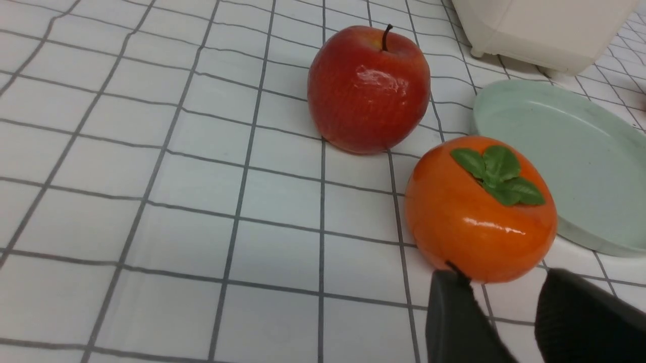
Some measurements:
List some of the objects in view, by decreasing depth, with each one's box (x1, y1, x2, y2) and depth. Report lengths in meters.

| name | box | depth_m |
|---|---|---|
| light green plate | [472, 81, 646, 256] | 0.381 |
| red apple | [307, 25, 430, 154] | 0.258 |
| orange persimmon | [405, 136, 558, 282] | 0.220 |

